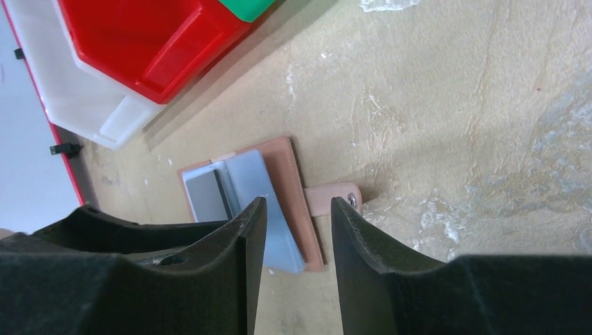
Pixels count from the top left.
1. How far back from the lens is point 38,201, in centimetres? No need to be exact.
47 cm
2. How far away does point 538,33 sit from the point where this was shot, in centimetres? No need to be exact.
13 cm
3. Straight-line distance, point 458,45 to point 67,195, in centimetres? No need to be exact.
57 cm
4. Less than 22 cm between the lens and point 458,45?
yep
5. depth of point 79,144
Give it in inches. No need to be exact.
19 in
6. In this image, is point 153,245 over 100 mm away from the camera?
yep
